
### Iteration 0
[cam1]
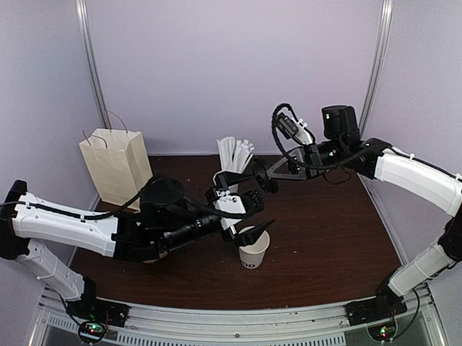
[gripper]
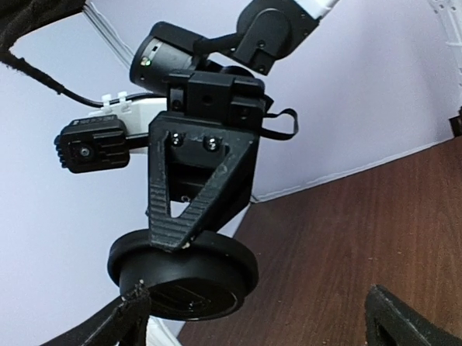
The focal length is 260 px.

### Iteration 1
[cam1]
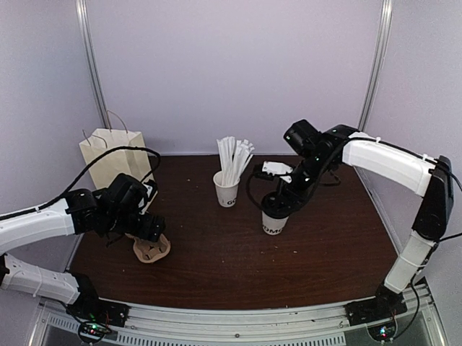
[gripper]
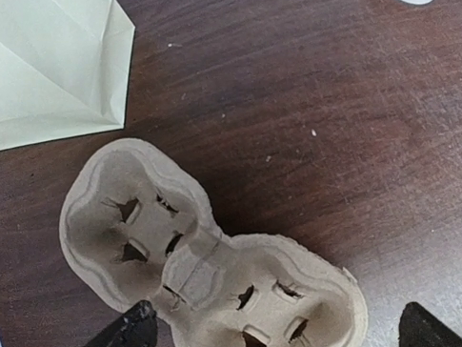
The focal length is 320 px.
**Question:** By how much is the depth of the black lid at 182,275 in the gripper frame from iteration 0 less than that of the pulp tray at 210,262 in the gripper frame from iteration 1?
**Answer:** 7.7 centimeters.

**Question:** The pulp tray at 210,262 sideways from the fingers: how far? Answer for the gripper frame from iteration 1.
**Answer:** 4.0 centimeters to the left.

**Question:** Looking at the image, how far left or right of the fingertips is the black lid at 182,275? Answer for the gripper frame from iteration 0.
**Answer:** 3.2 centimeters to the left.

